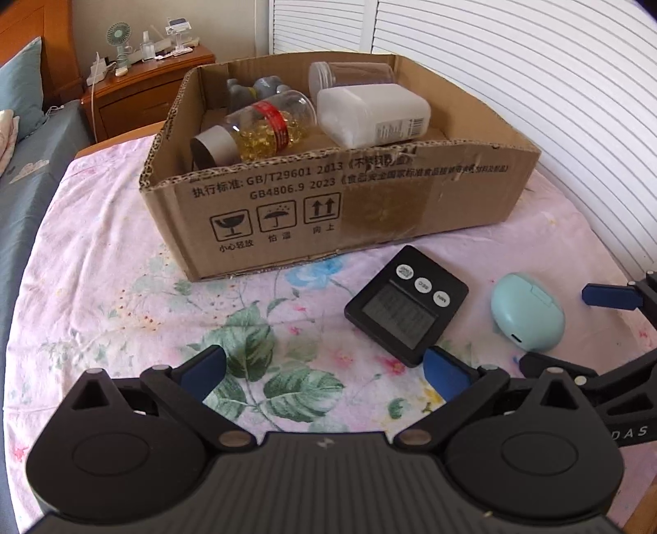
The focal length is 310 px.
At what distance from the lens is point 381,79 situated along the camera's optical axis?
0.961ft

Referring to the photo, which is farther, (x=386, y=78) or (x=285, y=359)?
(x=386, y=78)

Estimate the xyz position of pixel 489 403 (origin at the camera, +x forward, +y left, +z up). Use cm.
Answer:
(7.1, -4.6, -3.6)

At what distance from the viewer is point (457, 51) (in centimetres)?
41.9

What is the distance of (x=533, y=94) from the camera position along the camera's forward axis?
1.114 feet

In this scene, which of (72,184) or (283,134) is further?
(72,184)

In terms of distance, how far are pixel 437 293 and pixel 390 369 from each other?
2.16 inches

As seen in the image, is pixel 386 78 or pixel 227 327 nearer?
pixel 227 327

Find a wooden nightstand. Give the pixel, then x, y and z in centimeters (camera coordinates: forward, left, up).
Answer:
(143, 86), at (71.0, 58.3, 60.6)

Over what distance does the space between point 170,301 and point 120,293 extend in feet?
0.139

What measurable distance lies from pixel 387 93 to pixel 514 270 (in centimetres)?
18.2

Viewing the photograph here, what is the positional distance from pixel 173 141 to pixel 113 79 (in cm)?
98.4

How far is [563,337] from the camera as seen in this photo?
16.9 centimetres

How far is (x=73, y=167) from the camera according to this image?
259mm

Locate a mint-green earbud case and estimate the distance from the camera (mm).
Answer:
(528,312), 156 mm

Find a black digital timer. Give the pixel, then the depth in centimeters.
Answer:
(407, 304), 17.0 centimeters

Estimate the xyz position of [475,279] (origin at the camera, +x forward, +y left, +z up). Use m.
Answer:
(0.194, -0.103, -0.002)

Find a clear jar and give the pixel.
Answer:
(349, 74)

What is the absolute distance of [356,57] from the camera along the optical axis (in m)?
0.295

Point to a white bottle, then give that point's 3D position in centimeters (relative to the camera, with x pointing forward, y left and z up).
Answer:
[374, 113], at (21.3, -3.8, 12.6)

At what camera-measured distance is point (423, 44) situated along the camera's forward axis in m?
0.471

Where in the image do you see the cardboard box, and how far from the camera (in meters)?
[328, 205], 0.159 meters

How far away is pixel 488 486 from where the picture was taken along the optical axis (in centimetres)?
3.9
